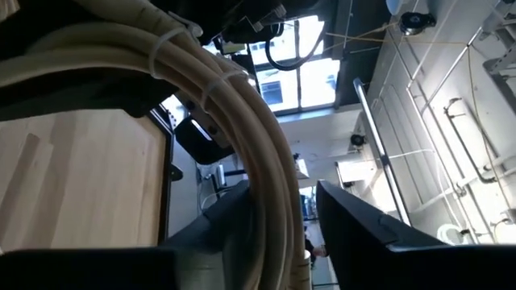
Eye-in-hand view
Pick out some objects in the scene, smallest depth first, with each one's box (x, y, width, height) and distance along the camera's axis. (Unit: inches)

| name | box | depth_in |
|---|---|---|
| metal wall pipe | [413, 168, 103, 45] | 126.8 |
| window | [301, 59, 38, 49] | 196.6 |

